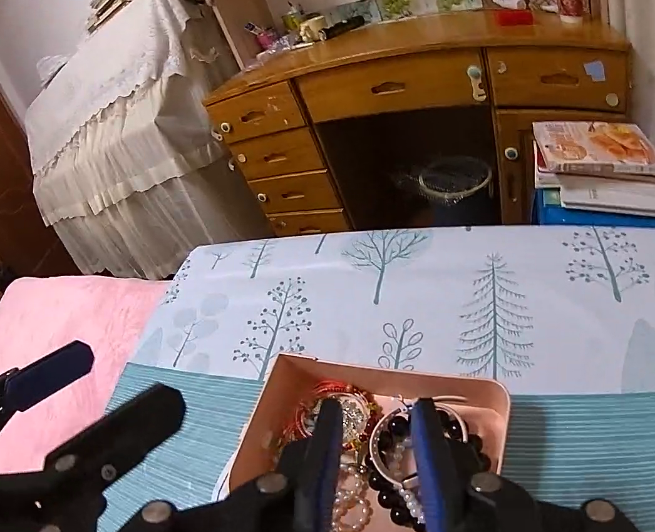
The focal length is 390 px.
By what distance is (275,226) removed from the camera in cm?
143.8

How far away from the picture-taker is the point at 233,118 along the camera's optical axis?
111.9cm

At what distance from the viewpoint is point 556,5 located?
788 mm

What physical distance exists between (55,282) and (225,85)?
0.885 meters

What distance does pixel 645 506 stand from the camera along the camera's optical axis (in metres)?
0.146

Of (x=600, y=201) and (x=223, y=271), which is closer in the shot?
(x=223, y=271)

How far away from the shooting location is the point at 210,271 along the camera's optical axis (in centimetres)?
50.7

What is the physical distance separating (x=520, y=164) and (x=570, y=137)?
0.280 metres

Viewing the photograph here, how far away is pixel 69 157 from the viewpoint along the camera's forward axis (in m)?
1.490

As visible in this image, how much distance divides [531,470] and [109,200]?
5.664 ft

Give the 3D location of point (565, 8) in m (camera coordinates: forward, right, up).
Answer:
(0.687, 0.577, 0.705)

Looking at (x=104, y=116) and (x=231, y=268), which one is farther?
(x=104, y=116)

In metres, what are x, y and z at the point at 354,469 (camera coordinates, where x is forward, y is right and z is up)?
(0.244, 0.017, -0.144)

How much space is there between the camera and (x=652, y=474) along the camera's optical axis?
0.157m

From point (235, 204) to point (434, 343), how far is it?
1221 mm

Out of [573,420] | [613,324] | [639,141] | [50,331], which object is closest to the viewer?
[573,420]

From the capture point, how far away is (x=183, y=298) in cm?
48.9

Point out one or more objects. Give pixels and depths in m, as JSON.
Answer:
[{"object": "black beads", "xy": [394, 496], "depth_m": 0.219}]
